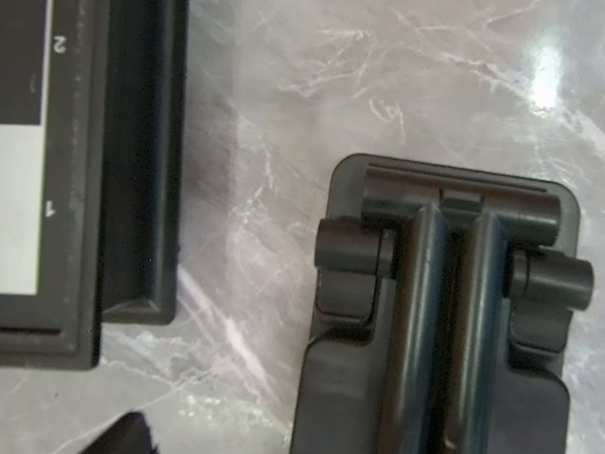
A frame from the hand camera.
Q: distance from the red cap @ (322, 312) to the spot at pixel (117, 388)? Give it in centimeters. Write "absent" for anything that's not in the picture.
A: absent
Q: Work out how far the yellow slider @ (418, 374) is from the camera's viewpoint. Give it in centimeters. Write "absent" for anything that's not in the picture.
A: absent
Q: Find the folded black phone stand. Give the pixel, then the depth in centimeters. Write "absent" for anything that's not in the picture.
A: (431, 375), 11.6 centimetres
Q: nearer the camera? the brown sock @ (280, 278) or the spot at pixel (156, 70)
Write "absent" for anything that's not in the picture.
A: absent
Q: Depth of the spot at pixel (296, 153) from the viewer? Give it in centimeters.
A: 14.7
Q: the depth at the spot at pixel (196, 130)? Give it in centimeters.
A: 15.3
